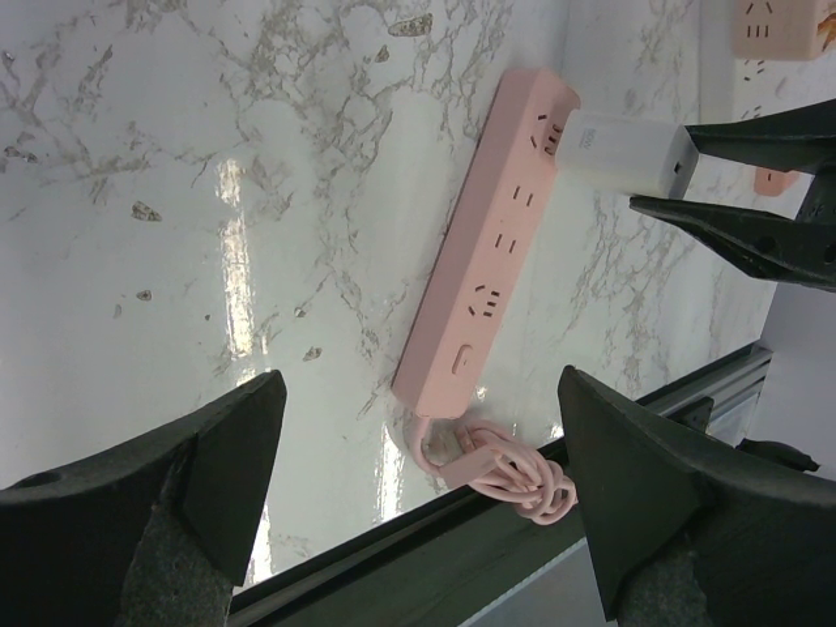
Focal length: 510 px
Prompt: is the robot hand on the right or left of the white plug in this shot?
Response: Left

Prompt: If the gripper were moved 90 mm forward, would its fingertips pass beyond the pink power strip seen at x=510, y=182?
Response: No

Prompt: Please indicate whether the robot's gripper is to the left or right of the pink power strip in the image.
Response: Left

